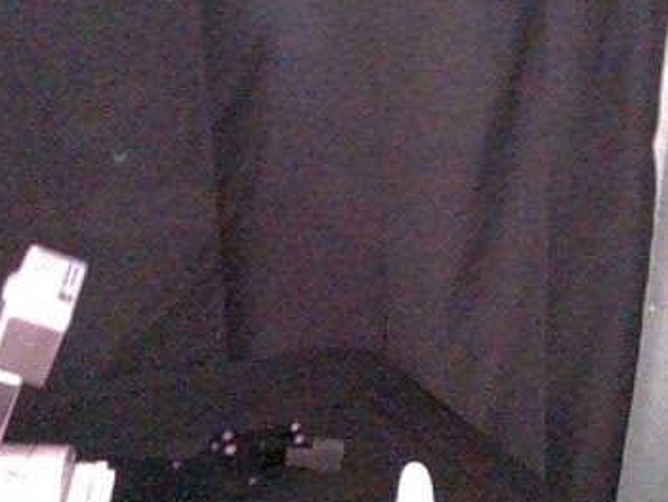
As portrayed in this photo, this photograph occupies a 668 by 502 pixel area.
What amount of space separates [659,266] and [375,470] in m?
0.447

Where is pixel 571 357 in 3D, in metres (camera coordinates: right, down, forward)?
(0.292, 0.132, 0.908)

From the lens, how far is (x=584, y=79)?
0.830 meters

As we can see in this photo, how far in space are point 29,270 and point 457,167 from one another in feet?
2.039

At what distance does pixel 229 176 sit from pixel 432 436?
34.4 centimetres

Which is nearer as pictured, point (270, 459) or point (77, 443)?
point (270, 459)

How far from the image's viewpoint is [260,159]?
819mm

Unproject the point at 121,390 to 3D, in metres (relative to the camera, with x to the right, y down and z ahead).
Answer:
(-0.228, 0.151, 0.806)

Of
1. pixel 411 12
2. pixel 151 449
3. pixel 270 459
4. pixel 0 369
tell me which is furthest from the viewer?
pixel 411 12

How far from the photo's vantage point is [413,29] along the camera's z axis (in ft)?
2.660

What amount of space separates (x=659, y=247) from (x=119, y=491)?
70.1cm

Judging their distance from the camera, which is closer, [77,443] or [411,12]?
[77,443]

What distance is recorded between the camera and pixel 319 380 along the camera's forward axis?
836 mm

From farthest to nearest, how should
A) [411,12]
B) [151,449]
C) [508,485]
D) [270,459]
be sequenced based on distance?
[411,12]
[151,449]
[508,485]
[270,459]

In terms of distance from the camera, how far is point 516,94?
842mm

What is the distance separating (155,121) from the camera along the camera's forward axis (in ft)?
2.528

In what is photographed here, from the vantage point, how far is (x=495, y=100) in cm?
84.3

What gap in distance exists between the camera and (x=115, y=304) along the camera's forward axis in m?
0.809

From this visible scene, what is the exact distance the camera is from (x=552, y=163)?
0.860m

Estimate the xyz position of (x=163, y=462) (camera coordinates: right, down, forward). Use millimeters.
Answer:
(-95, 118, 415)

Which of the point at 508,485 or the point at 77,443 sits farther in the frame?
the point at 77,443

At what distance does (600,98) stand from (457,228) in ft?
0.698

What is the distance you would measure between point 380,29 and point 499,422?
0.505 m
